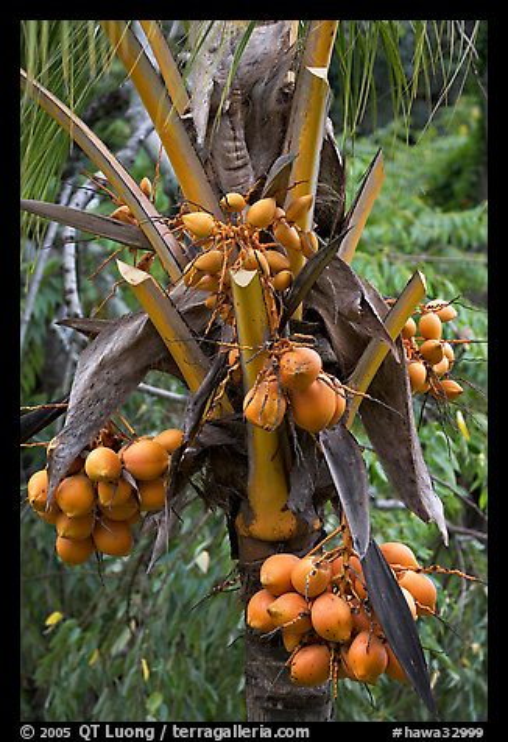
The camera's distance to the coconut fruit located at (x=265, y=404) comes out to 490 cm.
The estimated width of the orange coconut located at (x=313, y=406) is 16 cm.
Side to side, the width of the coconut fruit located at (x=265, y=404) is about 17 cm.
